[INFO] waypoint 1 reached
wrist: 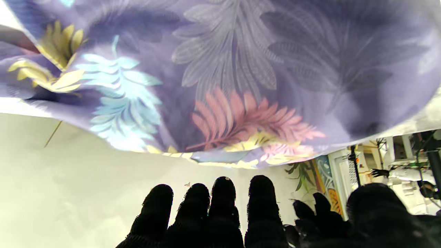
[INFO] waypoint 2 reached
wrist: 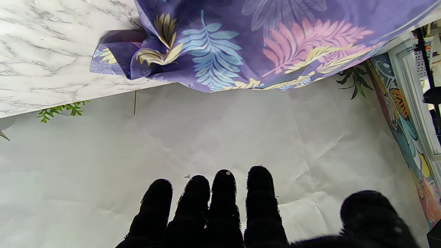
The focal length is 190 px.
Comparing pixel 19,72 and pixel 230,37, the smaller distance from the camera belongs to pixel 230,37.
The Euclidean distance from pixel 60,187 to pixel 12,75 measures 13.3 inches.
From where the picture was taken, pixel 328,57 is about 8.8 inches away.
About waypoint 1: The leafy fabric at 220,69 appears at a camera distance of 4.7 inches.
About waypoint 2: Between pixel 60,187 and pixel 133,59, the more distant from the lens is pixel 60,187.
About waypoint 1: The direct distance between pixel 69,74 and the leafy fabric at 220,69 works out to 4.3 inches.
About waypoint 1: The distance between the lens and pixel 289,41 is 4.2 inches.
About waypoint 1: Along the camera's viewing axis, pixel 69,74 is 5.3 inches out.
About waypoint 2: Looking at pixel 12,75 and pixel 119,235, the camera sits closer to pixel 12,75.
